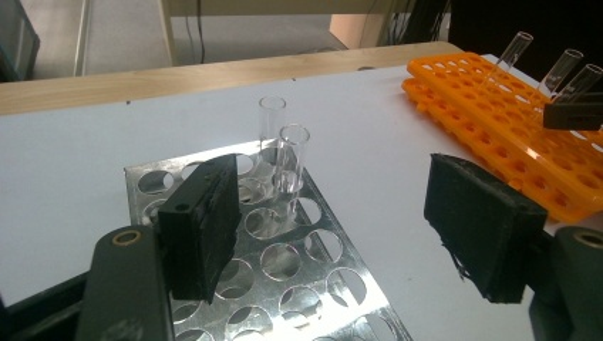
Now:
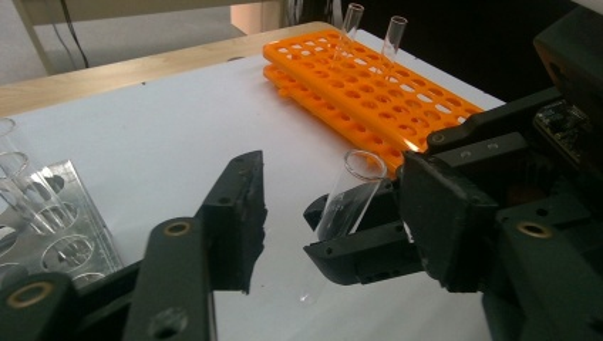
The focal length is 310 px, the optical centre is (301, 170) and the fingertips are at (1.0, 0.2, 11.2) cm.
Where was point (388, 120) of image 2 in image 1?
[539, 149]
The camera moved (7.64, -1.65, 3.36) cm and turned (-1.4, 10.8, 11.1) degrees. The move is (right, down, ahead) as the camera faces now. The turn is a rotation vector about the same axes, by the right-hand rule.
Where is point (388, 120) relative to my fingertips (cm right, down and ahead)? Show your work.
Same point in image 1: (539, 149)
Lens distortion: small
Without the rotation = (539, 149) rotated by (1.4, -10.8, -11.1) degrees = (450, 109)
Shift in x = 450 − 388 = 62 px
Pixels from centre = 450 − 301 = 149 px
Depth = (focal length × move right − pixels from centre × move ahead) / shift = (310 × 7.64 − 149 × 3.36) / 62 = (2368.4 − 500.64) / 62 = 1867.76 / 62 = 30.1 cm
Right of the camera ≈ 8.6 cm
Down from the camera ≈ -5.0 cm
Offset = (right, down, depth) − fingertips = (8.6, -5.0, 30.1) − (1.0, 0.2, 11.2) = (7.6, -5.2, 18.9) cm
Between the fingers? no
